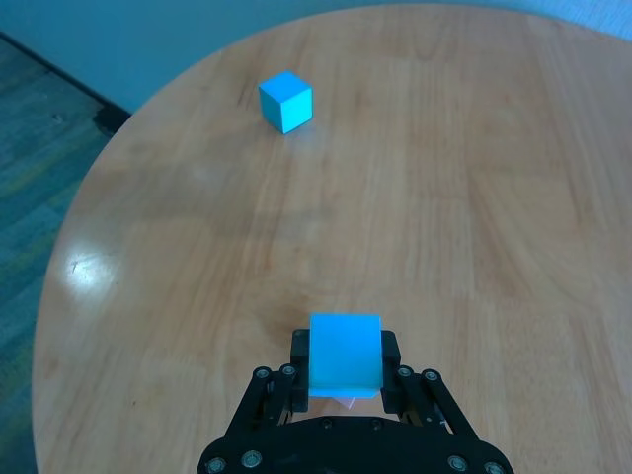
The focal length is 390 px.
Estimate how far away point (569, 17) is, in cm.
41.0
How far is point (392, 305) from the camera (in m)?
0.24
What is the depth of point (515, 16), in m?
0.42
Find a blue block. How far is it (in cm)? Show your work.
Position in the image: (283, 94)
Edges: (273, 77), (300, 124)
Size in pixels = √((300 − 273)² + (124 − 77)²) = 54 px
True size ≈ 4.2 cm
Depth = focal length × true size / size in pixels = 390 × 4.2 / 54 = 30.3 cm
